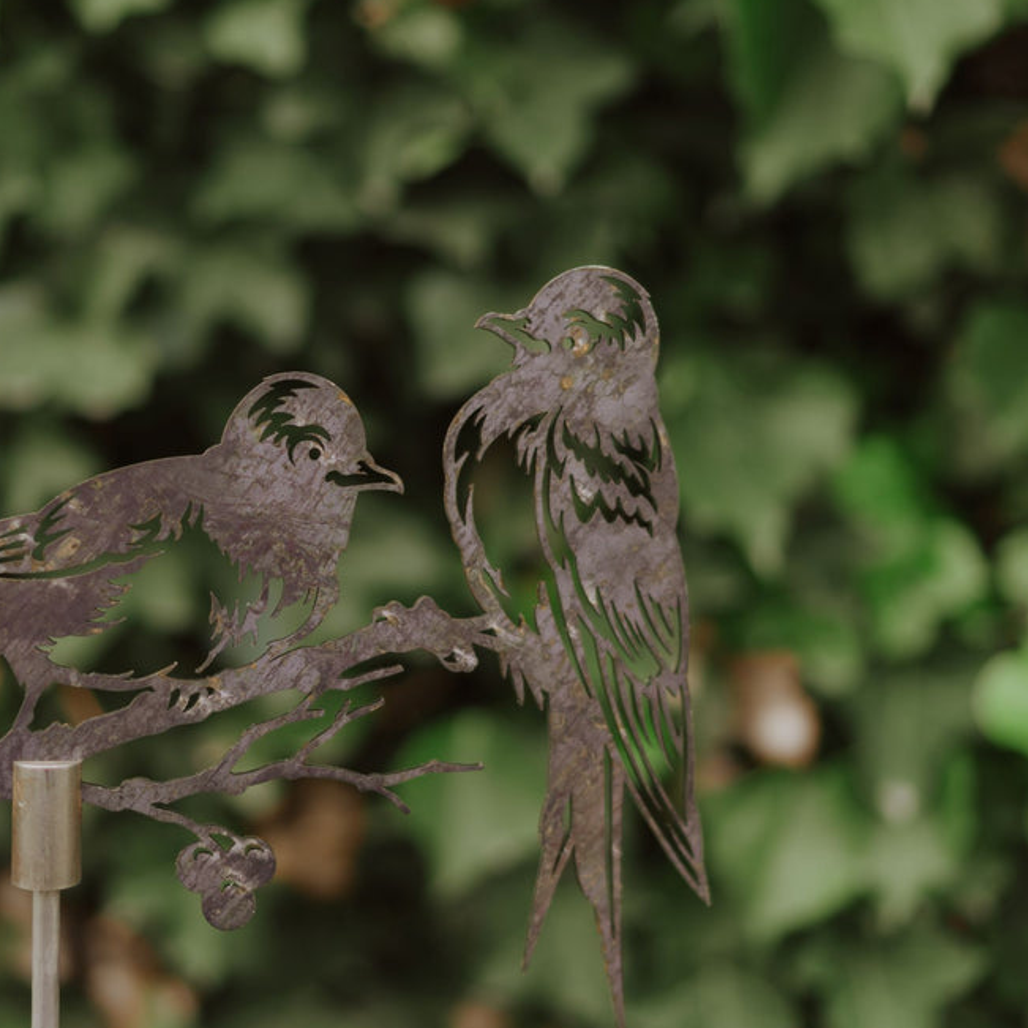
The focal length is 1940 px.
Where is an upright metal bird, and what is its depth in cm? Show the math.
Position in the image: (592, 578)
Edges: (566, 273), (618, 1024)
Apparent span = sqrt((618 - 566)**2 + (1024 - 273)**2) = 753 px
Physical span ~ 18.8 cm
Distance = focal length * physical span / apparent span = 1940 * 18.8 / 753 = 48.4 cm
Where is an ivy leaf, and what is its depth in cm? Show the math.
Position in the image: (765, 450)
Edges: (750, 356), (758, 572)
Apparent span = sqrt((758 - 750)**2 + (572 - 356)**2) = 216 px
Physical span ~ 7.6 cm
Distance = focal length * physical span / apparent span = 1940 * 7.6 / 216 = 68.3 cm
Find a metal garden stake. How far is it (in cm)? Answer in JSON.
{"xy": [285, 558], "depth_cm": 47.0}
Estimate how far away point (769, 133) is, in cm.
65.6
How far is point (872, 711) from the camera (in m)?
0.700
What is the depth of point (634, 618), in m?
0.486
